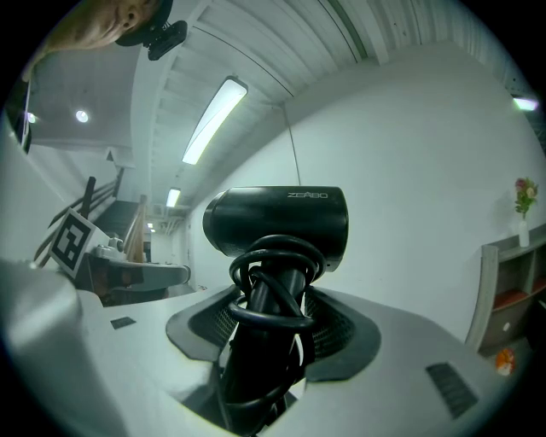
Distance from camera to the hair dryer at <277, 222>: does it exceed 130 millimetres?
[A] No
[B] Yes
[A]
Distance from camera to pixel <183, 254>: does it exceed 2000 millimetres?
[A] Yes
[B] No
[A]
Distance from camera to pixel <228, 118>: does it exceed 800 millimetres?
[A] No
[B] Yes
[B]
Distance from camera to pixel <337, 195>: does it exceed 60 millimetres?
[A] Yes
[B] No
[A]
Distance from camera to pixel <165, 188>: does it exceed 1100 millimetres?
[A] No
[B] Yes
[B]
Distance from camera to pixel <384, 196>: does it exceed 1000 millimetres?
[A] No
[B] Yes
[A]
